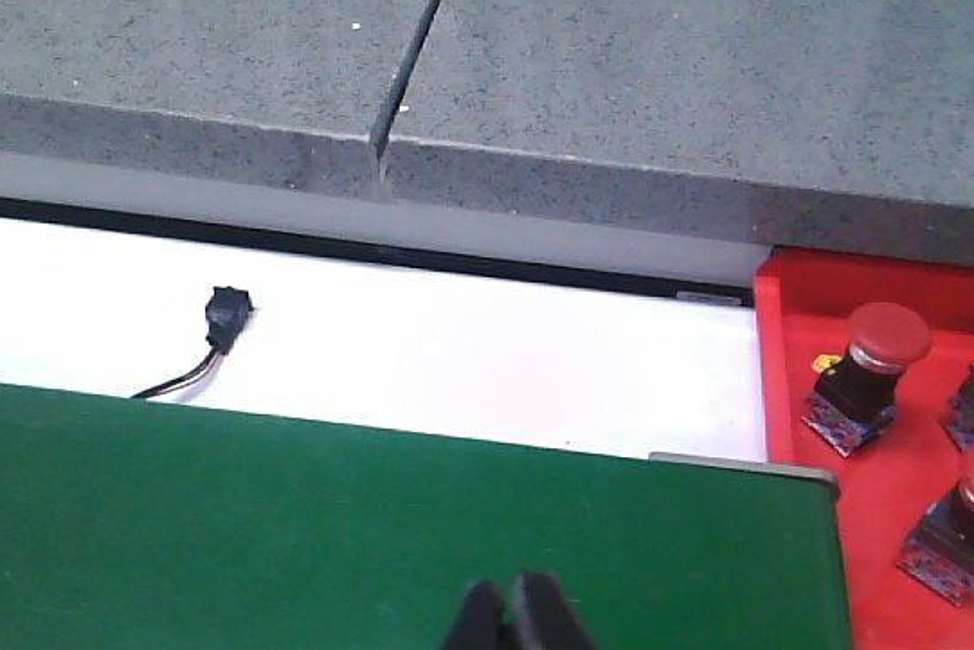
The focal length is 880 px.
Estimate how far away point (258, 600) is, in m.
0.323
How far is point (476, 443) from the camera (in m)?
0.369
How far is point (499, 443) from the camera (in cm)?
37.0
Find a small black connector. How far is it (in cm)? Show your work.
Location: (229, 308)
Endpoints: (212, 345), (237, 291)
Span in pixels = sqrt((237 - 212)^2 + (345 - 291)^2) = 60 px
Actual span: about 3.4 cm
Distance from the camera = focal length * actual span / span in pixels = 880 * 3.4 / 60 = 49.9 cm
